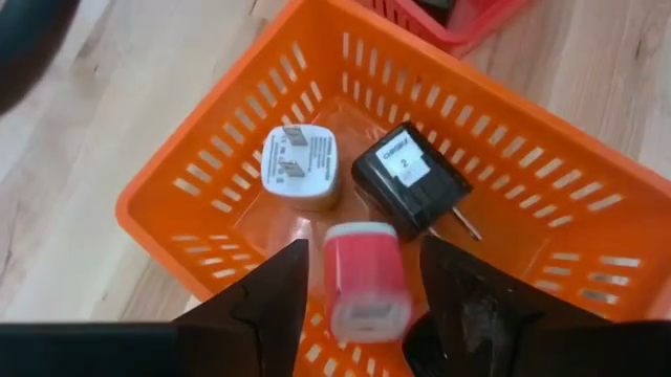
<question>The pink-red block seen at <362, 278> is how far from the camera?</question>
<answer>about 11.3 cm</answer>
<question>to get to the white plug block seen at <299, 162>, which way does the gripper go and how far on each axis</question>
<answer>2.6 cm left, 1.9 cm up, 3.7 cm forward</answer>
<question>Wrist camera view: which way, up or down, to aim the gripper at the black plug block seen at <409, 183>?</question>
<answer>up</answer>
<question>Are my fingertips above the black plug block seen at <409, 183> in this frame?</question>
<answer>no</answer>
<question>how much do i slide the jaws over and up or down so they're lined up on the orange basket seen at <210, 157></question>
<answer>6.1 cm left, 2.2 cm up</answer>
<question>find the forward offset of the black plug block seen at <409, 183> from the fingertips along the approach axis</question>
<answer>about 3.1 cm</answer>
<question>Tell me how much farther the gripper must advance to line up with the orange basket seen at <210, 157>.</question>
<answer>about 3.5 cm</answer>
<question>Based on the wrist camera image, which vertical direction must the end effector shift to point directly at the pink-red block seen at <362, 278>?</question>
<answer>down</answer>
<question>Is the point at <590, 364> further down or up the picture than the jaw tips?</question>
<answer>down</answer>
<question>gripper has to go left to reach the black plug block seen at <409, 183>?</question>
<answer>no</answer>
